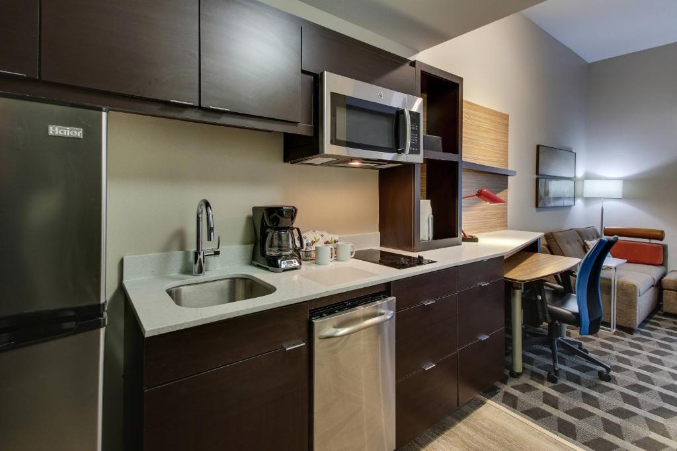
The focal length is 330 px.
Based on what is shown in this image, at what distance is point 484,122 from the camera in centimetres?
320

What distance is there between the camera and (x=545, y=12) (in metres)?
3.70

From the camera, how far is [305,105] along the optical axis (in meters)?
1.57

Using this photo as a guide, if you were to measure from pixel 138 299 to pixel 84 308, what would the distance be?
0.83 feet

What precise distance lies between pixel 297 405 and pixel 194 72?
1.30m

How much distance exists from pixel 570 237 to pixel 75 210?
4.64 m

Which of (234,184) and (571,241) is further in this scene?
(571,241)

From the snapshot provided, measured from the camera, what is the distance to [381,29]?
2168 millimetres

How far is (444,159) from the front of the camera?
227 centimetres

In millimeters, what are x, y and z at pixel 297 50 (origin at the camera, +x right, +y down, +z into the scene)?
(-186, -802, 1512)

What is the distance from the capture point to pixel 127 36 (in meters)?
1.10

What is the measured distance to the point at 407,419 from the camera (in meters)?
1.62

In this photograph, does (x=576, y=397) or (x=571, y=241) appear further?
(x=571, y=241)

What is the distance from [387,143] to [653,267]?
420cm

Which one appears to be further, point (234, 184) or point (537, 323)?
point (537, 323)

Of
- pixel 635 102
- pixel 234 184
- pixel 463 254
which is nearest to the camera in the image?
pixel 234 184

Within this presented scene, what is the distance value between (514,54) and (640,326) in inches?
124

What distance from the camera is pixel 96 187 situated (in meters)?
0.94

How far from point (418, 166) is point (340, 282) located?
111cm

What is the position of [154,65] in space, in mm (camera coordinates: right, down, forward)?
(-642, -560, 1150)

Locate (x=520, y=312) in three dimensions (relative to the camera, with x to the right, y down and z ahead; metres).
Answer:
(1.27, 0.60, 2.30)

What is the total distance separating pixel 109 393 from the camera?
54.6 inches

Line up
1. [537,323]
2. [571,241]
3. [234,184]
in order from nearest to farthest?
[234,184], [537,323], [571,241]
